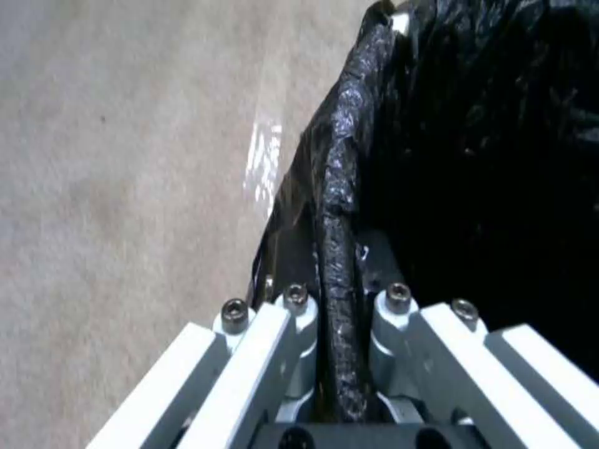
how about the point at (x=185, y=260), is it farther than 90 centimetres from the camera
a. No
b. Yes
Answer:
a
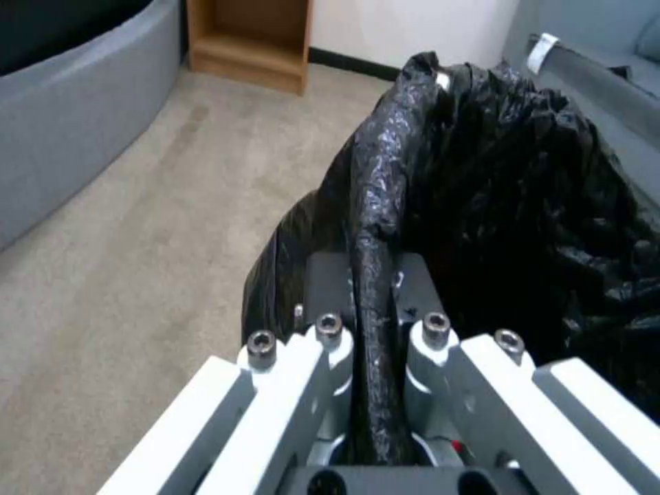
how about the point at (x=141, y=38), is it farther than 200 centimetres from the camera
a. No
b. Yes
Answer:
a
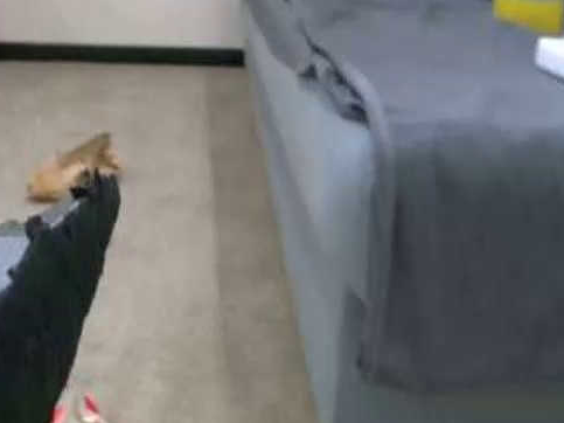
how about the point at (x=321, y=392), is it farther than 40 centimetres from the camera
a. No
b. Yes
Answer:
b
